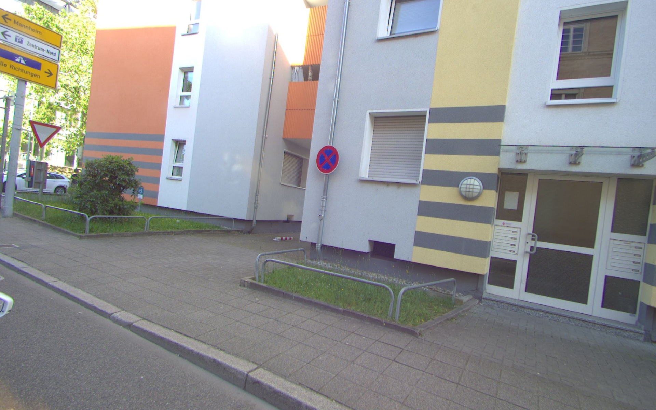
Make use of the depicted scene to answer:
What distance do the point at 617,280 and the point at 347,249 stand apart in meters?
4.42

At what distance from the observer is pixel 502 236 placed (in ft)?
19.6

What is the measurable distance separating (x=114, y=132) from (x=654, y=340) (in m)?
18.3

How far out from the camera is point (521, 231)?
585 centimetres

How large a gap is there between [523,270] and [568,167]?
1752mm

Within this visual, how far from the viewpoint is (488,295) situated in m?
5.92

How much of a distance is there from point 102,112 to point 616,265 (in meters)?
18.8

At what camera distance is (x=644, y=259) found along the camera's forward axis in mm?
5038

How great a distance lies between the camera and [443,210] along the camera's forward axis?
19.8ft

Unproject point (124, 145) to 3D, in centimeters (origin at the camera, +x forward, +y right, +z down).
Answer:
(1477, -897, -291)

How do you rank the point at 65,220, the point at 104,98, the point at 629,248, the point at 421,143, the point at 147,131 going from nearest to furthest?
the point at 629,248, the point at 421,143, the point at 65,220, the point at 147,131, the point at 104,98

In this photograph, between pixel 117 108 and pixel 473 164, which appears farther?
pixel 117 108

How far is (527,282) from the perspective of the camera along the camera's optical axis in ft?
18.7

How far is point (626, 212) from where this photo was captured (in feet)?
16.9

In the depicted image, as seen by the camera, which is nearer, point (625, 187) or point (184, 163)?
point (625, 187)

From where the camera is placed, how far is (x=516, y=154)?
5585mm

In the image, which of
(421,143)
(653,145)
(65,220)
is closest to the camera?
(653,145)

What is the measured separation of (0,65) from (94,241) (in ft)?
18.1

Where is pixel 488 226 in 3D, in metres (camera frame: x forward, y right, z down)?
(5.71, 2.69, 0.20)

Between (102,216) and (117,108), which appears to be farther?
(117,108)

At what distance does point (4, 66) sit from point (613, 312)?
14.6m

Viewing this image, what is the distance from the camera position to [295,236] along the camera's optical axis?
44.8 ft

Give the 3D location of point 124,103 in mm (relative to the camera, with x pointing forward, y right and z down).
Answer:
(14838, -9042, -4713)
